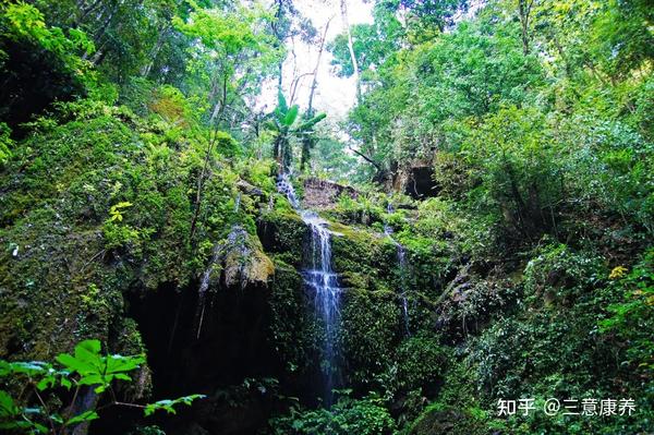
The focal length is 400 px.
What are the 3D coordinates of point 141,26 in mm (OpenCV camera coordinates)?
(-3885, -3988, 8422)

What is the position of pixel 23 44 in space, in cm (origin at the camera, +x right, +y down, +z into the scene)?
(-446, -254, 591)

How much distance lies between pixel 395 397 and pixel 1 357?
6.46m

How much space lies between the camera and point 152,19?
369 inches

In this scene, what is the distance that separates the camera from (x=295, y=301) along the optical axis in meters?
8.23

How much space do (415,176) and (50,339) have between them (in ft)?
43.2

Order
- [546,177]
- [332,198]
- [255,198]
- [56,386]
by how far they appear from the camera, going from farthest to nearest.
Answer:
1. [332,198]
2. [255,198]
3. [546,177]
4. [56,386]

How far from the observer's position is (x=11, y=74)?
5895 mm

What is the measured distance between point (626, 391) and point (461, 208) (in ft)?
17.6

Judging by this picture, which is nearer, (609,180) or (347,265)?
(609,180)

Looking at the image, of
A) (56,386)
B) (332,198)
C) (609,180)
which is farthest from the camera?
(332,198)

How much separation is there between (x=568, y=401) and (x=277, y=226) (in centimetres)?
625

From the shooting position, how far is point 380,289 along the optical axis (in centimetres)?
949

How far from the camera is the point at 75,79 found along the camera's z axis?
6.80 m

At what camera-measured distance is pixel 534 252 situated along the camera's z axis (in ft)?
25.3

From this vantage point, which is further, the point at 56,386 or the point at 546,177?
the point at 546,177

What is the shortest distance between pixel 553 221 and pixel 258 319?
18.9 feet

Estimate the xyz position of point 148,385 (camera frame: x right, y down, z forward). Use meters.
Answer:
(-2.12, 2.00, 4.80)

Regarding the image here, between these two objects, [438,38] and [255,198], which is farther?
[438,38]

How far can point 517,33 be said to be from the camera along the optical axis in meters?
13.9

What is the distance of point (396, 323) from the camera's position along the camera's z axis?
9023 mm

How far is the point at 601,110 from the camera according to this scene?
7621 mm

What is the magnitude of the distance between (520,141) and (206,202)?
234 inches
